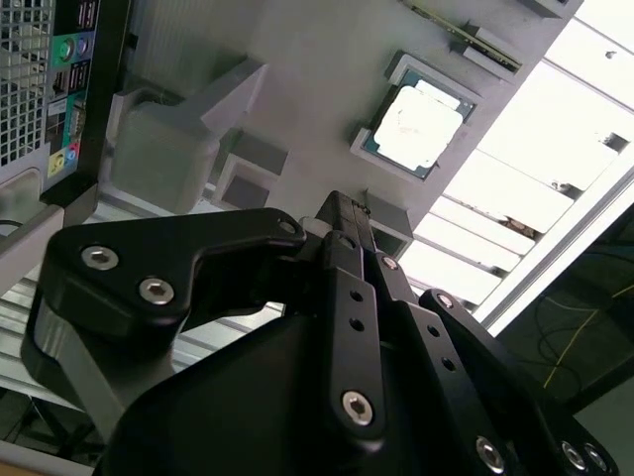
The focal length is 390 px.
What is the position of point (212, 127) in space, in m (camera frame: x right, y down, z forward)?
(-0.043, -0.045, 0.164)

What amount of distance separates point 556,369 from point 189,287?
1819 millimetres

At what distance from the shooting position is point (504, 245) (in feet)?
0.993

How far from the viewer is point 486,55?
0.207 metres

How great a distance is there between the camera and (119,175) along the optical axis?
0.127 meters

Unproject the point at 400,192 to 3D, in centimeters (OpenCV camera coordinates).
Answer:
(6.0, -3.0, 27.6)

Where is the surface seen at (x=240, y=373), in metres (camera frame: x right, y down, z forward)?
(-0.014, 0.025, 0.070)

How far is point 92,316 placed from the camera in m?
0.069

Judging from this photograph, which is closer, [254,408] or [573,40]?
[254,408]

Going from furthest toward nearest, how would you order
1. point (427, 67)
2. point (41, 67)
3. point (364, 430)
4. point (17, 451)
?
point (17, 451) → point (427, 67) → point (41, 67) → point (364, 430)

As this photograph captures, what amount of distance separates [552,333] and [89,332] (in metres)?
1.667

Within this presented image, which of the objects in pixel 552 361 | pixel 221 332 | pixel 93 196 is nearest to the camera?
pixel 93 196

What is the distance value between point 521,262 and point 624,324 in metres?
1.297

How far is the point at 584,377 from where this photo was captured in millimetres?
1542

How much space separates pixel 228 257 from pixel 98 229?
0.030 m

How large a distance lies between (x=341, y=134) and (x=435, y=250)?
4.74 inches

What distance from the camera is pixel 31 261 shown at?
0.743ft

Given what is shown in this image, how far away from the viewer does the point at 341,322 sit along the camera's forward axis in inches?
3.28

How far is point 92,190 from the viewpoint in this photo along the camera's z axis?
0.271 m

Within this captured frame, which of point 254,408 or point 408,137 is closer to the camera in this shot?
point 254,408

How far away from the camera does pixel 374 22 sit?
222mm

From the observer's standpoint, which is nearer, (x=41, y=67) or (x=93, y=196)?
(x=41, y=67)

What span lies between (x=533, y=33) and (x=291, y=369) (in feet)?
0.777
